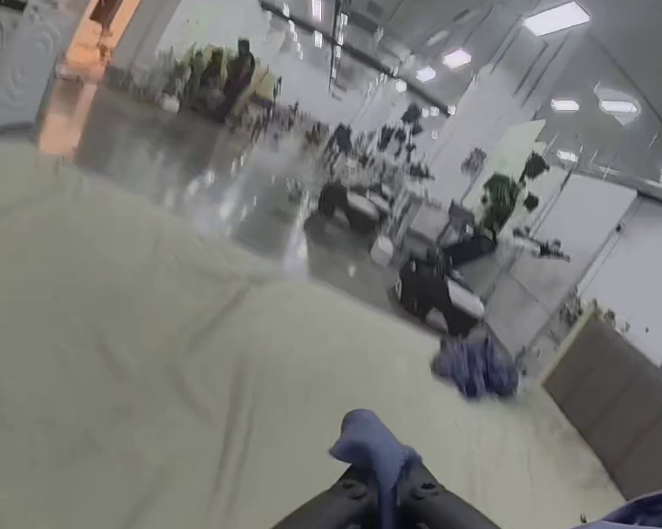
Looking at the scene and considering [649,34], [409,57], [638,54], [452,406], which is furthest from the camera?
[409,57]

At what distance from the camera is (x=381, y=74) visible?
24.399ft

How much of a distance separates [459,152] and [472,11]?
10.153 feet

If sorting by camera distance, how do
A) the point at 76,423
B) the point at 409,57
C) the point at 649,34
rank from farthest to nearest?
the point at 409,57 → the point at 649,34 → the point at 76,423

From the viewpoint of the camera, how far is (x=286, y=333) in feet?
2.425

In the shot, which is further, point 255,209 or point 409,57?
point 409,57

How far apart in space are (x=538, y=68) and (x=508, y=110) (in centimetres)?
104.0

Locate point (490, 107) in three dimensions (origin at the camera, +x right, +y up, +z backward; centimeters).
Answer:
(269.5, 283.6, -589.0)

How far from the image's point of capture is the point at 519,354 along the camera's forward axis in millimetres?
2803

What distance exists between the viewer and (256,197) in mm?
3665

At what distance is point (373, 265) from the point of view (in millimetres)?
3530

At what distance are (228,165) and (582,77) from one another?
24.578ft

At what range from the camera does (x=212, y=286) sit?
0.752 metres

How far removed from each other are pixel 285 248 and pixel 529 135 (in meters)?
2.932

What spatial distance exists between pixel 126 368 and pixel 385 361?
1.873 ft

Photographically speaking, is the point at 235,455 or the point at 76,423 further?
the point at 235,455

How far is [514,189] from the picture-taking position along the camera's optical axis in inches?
99.41

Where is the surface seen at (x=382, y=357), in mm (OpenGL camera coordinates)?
(118, -218, -855)

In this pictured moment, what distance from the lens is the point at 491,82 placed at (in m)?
5.793

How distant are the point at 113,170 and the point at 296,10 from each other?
6.299 m

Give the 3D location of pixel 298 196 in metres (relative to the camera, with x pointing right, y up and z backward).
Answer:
(-0.404, 0.821, -4.519)

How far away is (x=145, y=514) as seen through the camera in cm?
28.6

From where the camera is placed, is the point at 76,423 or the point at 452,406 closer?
the point at 76,423
